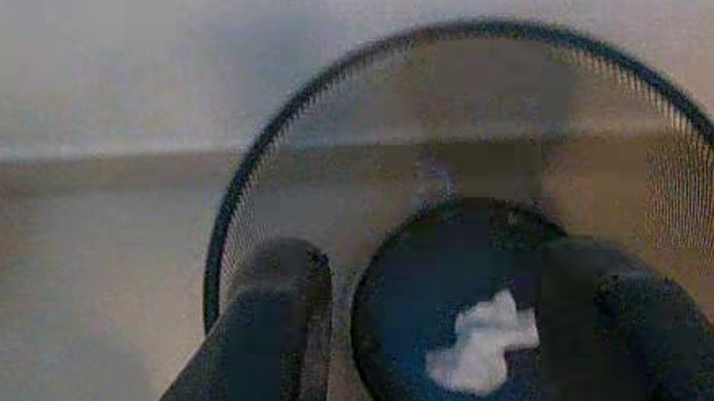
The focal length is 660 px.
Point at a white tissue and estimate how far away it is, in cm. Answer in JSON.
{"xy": [491, 328], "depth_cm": 54.6}
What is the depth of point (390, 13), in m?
0.317
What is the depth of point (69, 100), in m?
0.430
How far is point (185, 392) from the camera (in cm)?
6.5
